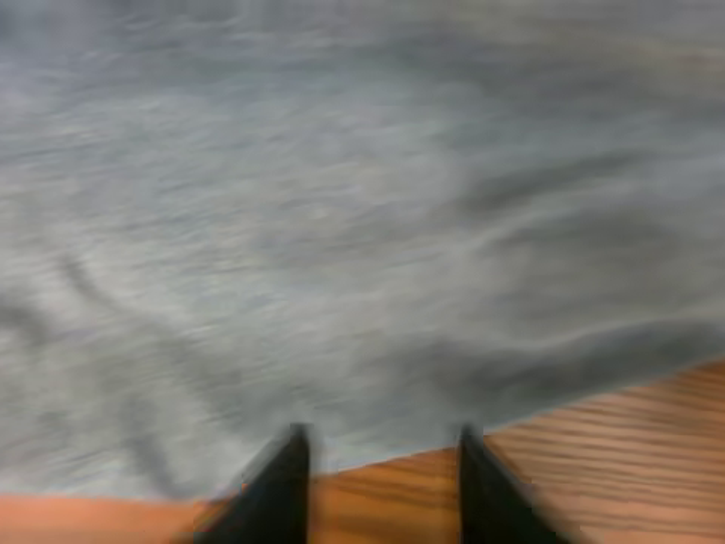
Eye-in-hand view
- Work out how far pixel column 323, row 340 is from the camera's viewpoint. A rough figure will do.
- The depth is 21 centimetres.
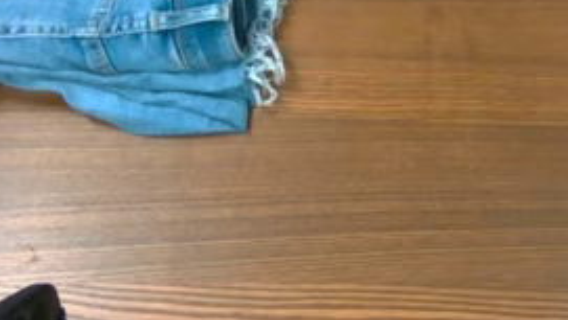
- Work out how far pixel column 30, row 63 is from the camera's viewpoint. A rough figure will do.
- The depth is 46 centimetres.
